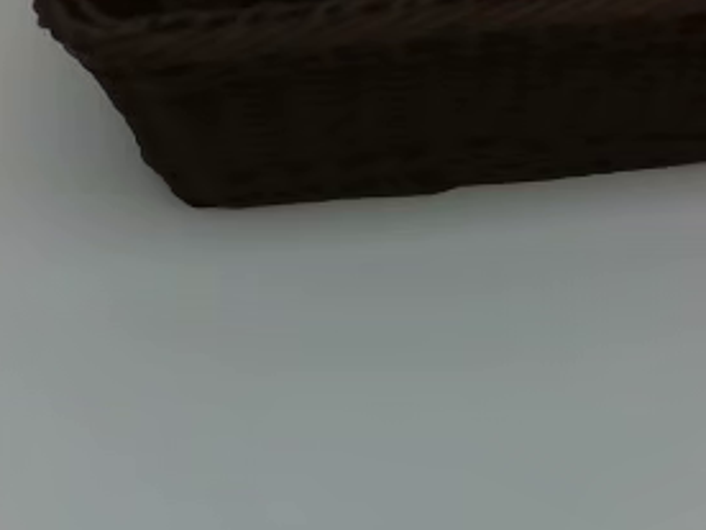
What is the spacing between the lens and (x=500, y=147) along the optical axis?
0.460m

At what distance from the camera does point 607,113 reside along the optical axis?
1.484ft

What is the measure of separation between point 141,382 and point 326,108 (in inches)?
3.58

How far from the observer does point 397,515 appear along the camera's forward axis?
388 mm

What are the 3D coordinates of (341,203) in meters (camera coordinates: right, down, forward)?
(-0.004, -0.018, 0.471)

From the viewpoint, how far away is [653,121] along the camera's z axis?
459 mm

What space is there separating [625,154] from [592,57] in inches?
2.03

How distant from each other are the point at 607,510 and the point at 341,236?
0.120 m

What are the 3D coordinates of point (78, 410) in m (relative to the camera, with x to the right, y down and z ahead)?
(-0.074, 0.039, 0.413)

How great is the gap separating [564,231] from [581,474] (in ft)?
0.295

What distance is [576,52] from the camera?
16.74 inches

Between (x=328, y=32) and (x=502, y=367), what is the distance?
10.1 cm

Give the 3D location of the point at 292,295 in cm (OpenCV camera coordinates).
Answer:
(-1.7, 0.9, 44.3)

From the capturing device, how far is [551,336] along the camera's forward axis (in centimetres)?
43.2

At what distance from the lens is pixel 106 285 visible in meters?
0.447

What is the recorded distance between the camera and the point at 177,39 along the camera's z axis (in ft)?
1.315

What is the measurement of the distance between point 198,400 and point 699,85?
6.54 inches

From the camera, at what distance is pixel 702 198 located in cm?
47.2
